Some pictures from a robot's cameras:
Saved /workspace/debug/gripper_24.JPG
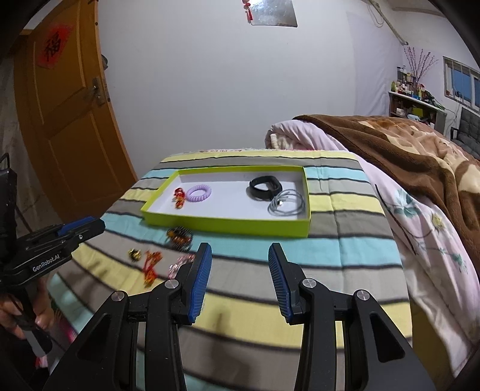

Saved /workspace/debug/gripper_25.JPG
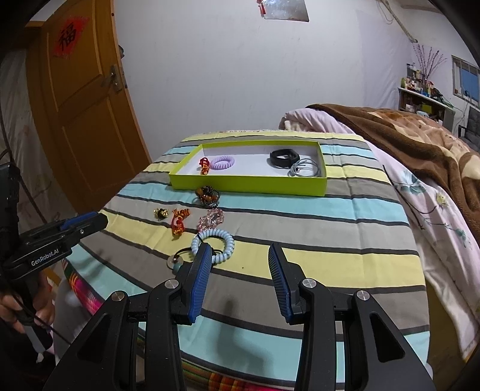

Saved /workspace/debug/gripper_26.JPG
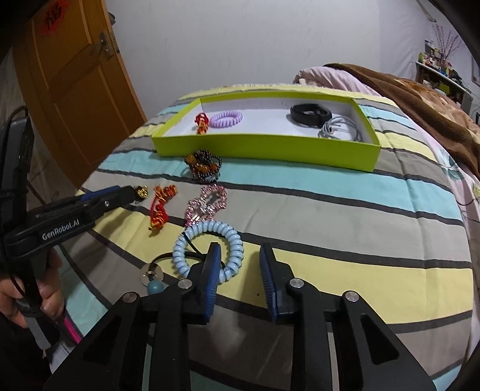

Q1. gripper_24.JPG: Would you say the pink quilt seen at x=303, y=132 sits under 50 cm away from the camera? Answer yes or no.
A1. no

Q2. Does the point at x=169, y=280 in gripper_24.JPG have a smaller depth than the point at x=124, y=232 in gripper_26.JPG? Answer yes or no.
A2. yes

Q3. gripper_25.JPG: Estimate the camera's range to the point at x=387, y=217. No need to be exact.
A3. about 20 cm

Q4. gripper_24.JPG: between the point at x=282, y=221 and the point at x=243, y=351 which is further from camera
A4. the point at x=282, y=221

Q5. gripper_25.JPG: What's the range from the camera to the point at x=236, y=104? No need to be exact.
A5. about 128 cm

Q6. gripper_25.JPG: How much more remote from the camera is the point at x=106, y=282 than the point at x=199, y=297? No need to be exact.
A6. about 11 cm

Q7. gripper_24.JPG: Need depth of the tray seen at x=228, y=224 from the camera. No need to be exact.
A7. about 26 cm

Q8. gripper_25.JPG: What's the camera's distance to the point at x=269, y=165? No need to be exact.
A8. about 36 cm

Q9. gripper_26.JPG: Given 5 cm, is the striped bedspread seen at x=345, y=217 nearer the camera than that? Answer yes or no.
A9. no

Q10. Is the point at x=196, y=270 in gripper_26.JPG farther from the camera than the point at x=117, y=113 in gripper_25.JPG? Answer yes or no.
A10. no

